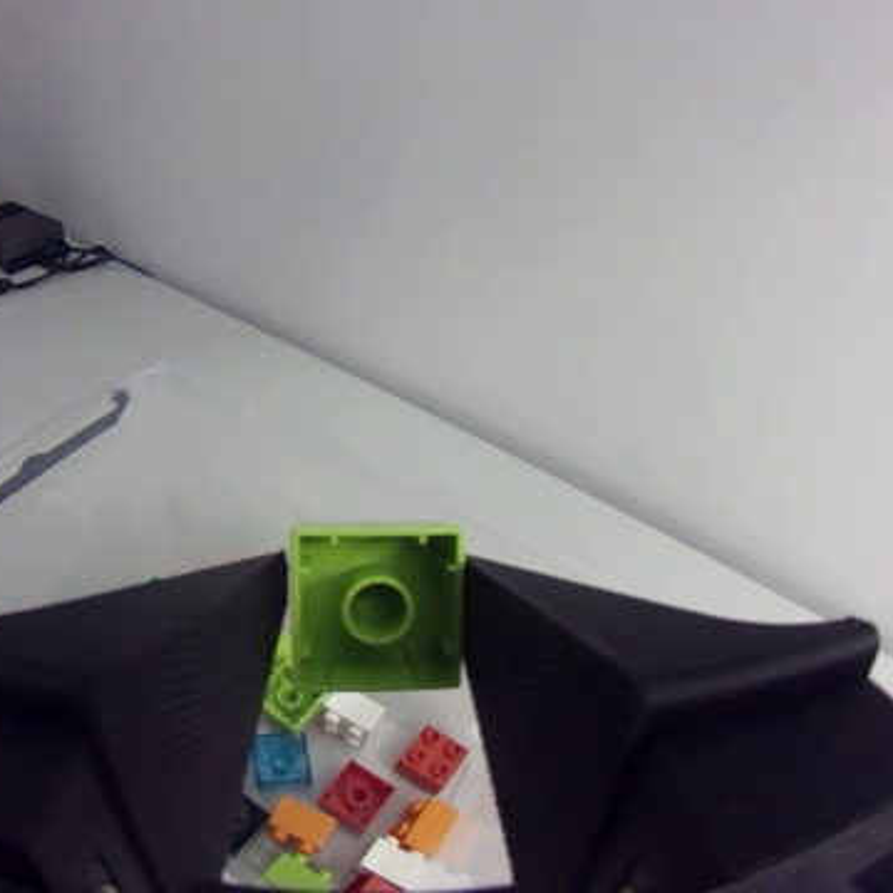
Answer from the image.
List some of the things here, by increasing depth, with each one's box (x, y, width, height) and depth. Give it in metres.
- white toy brick: [357, 836, 114, 55], 0.224 m
- orange toy brick: [268, 796, 67, 60], 0.234 m
- orange toy brick: [392, 796, 67, 62], 0.239 m
- red toy brick: [318, 762, 76, 69], 0.262 m
- blue toy brick: [253, 732, 60, 59], 0.270 m
- red toy brick: [394, 724, 72, 70], 0.280 m
- white toy brick: [320, 692, 67, 57], 0.289 m

